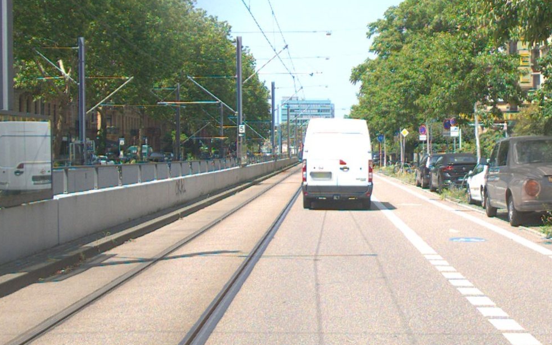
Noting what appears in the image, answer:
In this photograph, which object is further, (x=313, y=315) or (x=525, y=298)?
(x=525, y=298)

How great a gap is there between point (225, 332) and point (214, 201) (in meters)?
21.4

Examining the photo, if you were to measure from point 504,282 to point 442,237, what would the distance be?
607 cm

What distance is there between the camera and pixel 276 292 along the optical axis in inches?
420

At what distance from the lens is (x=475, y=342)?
7.58 m

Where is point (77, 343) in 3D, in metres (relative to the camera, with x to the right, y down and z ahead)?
(-1.66, 1.37, 7.78)

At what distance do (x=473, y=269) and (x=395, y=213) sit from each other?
11722mm

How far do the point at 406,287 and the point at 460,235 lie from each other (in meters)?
7.35

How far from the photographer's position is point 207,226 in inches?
807

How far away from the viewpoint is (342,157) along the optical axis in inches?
985

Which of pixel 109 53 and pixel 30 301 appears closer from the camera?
pixel 30 301

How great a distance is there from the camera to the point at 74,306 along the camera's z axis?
984 cm

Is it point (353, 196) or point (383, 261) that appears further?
point (353, 196)

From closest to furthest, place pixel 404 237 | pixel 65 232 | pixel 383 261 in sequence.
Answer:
pixel 383 261 < pixel 65 232 < pixel 404 237

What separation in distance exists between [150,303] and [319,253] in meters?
5.30

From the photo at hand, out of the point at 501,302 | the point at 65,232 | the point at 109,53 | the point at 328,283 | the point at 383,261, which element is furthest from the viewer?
the point at 109,53

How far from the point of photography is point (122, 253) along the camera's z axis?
15.1 meters

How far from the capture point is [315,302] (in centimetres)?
986

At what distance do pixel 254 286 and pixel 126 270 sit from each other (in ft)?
8.63

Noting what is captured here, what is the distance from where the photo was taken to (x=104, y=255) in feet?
48.4

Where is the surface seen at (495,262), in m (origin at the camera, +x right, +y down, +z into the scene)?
(3.29, 1.30, 13.40)

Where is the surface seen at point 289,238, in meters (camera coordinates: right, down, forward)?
(0.27, 1.21, 17.43)

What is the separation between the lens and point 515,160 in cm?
1933
